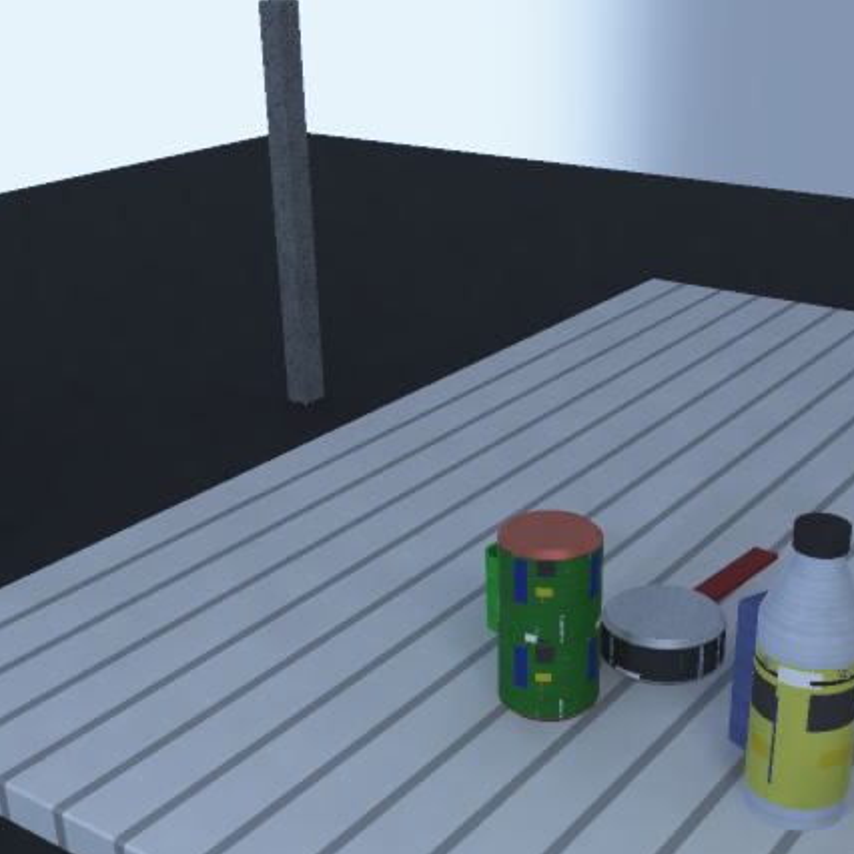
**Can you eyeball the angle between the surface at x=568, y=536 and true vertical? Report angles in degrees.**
roughly 90°

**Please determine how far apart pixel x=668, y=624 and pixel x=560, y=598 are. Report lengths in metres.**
roughly 0.115 metres

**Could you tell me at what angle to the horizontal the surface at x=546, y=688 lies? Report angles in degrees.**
roughly 90°

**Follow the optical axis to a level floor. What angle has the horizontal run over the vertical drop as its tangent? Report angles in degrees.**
roughly 69°

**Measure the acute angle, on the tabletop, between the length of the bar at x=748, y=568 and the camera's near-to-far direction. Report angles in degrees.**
roughly 43°

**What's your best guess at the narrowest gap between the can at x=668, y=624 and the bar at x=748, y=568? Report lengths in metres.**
roughly 0.045 metres

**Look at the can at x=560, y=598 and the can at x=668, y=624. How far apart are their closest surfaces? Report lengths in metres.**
roughly 0.020 metres

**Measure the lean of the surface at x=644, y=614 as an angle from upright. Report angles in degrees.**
roughly 90°

